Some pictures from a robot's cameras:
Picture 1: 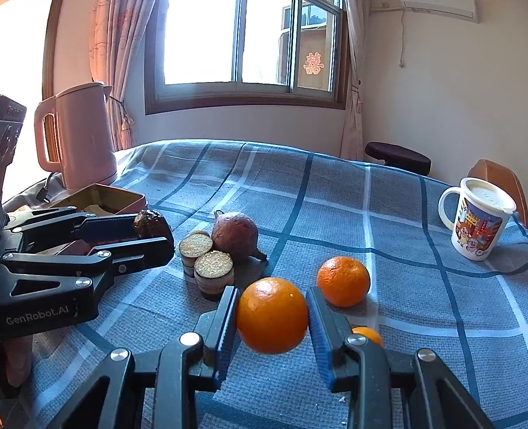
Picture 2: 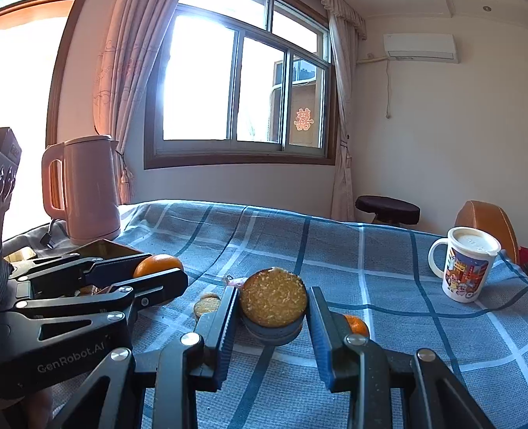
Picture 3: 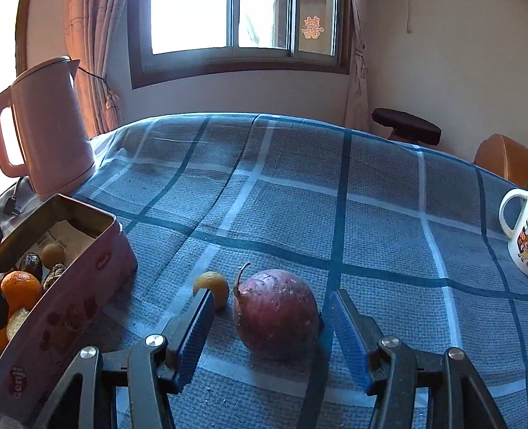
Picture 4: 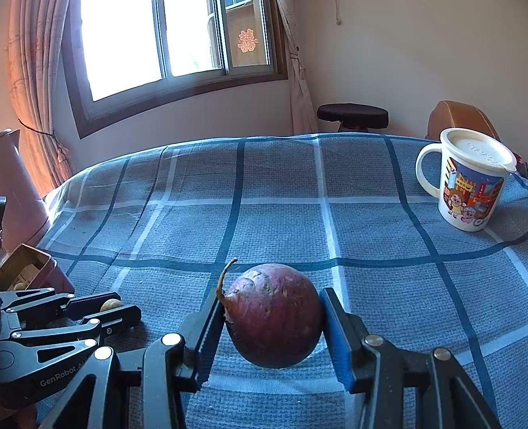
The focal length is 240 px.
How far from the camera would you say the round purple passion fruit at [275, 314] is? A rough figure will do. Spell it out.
Nine centimetres

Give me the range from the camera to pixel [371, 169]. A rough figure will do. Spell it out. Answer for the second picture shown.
Two hundred thirty-six centimetres

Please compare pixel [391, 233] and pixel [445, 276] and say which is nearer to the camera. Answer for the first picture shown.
Pixel [445, 276]

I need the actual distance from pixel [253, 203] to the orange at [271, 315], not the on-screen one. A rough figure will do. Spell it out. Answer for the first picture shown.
Twenty-six centimetres

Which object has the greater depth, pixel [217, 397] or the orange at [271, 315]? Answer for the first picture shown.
Pixel [217, 397]

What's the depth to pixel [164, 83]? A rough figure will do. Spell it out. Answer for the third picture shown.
Ninety-seven centimetres

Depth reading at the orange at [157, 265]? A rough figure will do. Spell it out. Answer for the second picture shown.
Fifteen centimetres

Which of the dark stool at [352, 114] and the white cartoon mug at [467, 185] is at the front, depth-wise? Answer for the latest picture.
The white cartoon mug

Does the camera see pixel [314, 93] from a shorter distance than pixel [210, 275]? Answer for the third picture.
No

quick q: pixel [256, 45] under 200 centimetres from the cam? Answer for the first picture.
Yes

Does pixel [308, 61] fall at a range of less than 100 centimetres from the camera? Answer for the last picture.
No

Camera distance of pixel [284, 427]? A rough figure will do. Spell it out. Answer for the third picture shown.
Nine centimetres

